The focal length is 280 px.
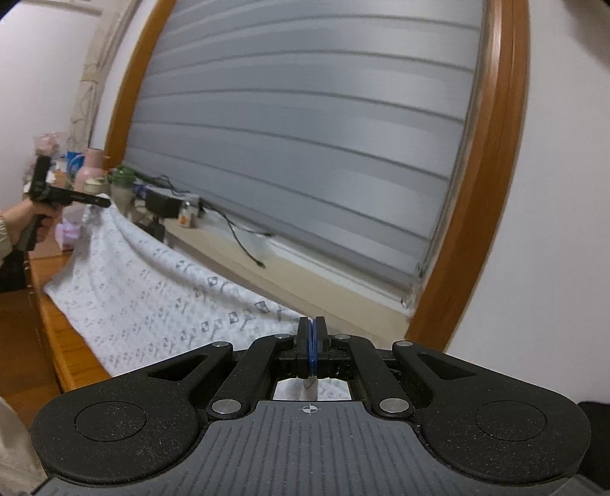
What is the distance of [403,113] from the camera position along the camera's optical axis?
0.507 meters

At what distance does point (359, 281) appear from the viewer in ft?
1.988

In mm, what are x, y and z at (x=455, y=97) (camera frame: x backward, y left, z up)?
(-433, -276, 305)

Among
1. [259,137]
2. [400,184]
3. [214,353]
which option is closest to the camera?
[214,353]

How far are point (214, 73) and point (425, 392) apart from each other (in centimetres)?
98.2

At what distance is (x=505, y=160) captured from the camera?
1.157ft

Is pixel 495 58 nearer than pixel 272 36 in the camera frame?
Yes

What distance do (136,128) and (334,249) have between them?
111.0 centimetres

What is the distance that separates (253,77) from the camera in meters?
0.668

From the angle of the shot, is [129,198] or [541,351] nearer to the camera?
[541,351]

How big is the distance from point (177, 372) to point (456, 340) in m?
0.458

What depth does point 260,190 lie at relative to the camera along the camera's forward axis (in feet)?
2.307

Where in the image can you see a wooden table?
(73,359)

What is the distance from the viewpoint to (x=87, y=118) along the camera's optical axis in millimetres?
1139

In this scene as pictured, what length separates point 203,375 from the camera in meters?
0.068

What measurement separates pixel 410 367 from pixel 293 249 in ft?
2.008

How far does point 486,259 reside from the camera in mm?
386

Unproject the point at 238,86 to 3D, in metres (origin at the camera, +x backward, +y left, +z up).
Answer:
(-0.696, 0.208, 0.487)

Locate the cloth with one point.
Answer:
[310, 391]
